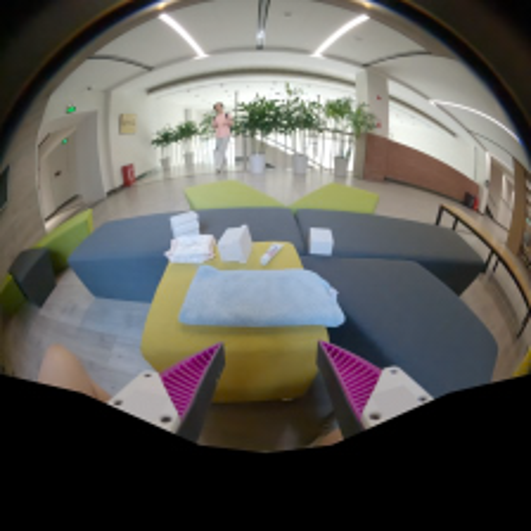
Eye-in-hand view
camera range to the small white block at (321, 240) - 71.9 cm
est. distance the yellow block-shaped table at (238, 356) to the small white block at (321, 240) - 49.5 cm
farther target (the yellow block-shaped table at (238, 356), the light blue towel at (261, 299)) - The light blue towel
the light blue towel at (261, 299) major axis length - 35.6 cm
